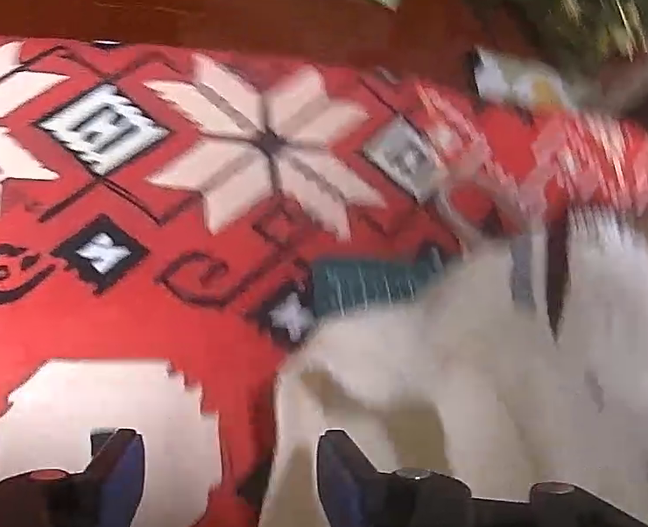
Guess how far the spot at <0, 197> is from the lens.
205mm
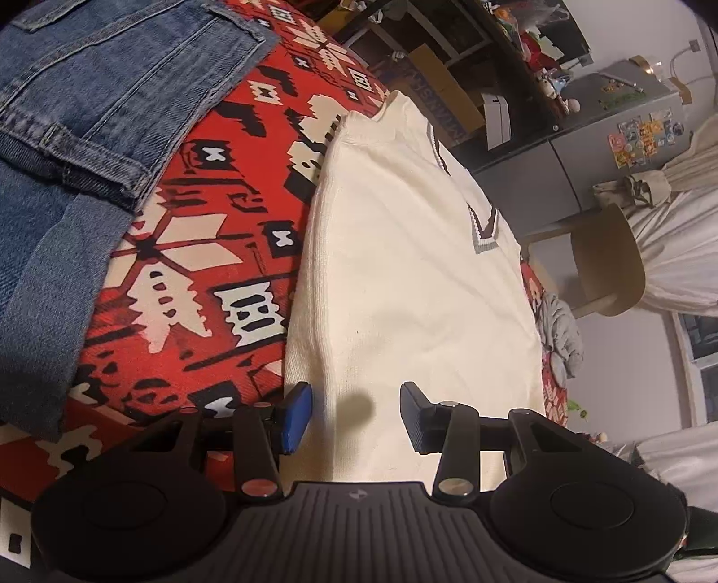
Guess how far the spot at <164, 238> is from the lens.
141mm
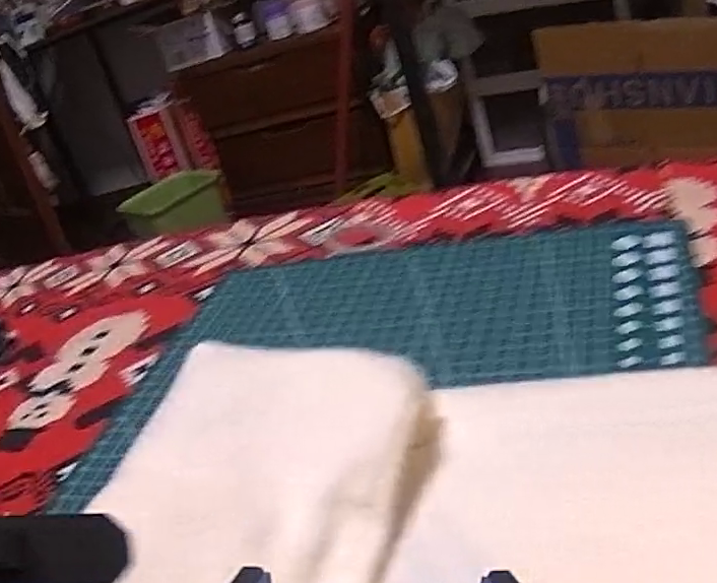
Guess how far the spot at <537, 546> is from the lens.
217mm
